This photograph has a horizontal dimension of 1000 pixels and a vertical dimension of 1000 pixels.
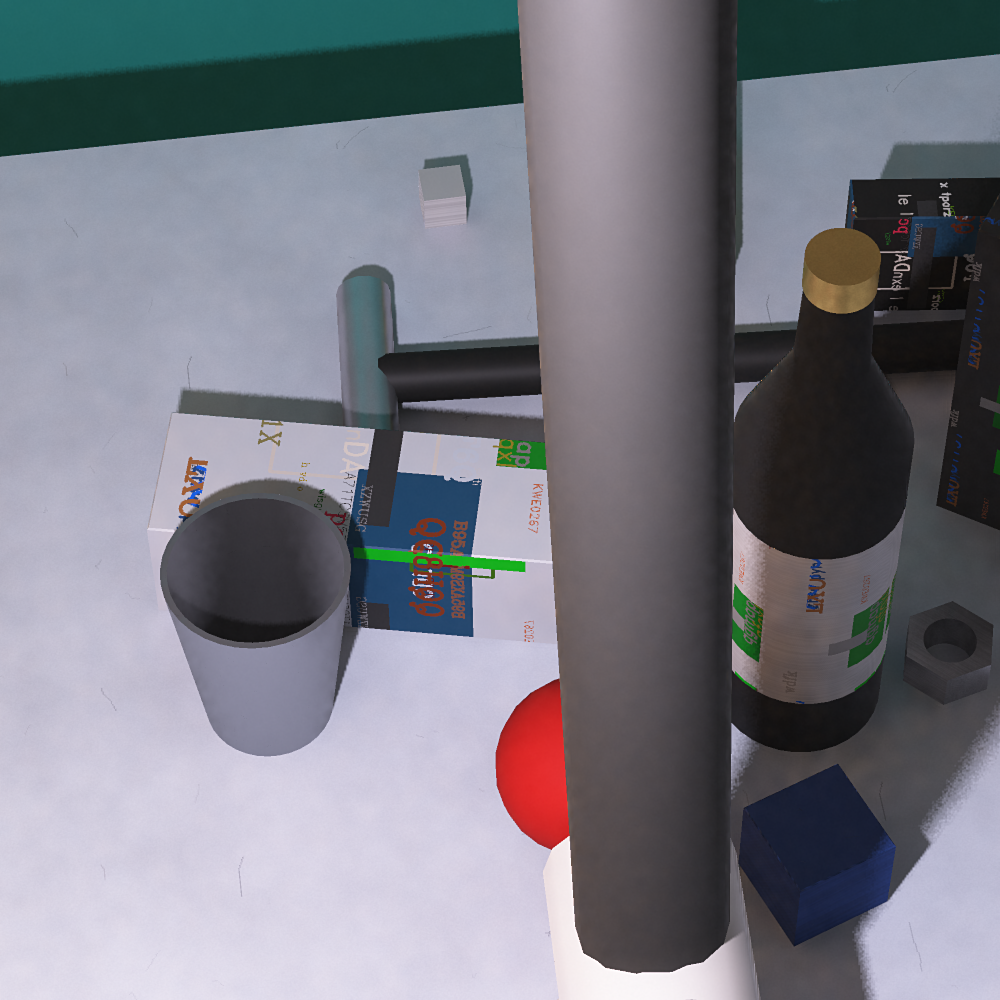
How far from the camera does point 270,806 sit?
1.59 m

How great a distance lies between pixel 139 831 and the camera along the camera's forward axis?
1587 millimetres

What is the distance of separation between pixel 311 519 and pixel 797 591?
21.9cm

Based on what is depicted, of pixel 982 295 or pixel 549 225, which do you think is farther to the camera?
pixel 982 295

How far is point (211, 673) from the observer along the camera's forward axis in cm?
155.1

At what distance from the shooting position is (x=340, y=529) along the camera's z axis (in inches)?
63.20

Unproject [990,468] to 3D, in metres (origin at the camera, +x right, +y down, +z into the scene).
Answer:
(0.229, -0.015, 1.650)

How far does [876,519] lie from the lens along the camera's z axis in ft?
4.85

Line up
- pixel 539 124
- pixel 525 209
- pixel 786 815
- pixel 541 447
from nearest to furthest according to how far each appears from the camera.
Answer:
pixel 539 124, pixel 786 815, pixel 541 447, pixel 525 209

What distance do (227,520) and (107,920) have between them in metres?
0.18

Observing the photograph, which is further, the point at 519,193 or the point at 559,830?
the point at 519,193

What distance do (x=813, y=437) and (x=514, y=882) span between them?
0.26 metres

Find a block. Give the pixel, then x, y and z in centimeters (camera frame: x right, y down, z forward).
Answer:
[816, 854], at (13.6, 15.2, 152.1)

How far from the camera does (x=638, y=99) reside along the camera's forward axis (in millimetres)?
958

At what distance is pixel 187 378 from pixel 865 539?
408 millimetres

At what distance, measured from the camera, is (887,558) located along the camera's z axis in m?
1.51

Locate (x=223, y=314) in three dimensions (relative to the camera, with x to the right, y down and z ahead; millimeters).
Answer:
(-138, -93, 1766)

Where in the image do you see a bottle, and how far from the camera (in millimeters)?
[818, 514], 1464 millimeters

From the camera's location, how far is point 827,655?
1.55 metres
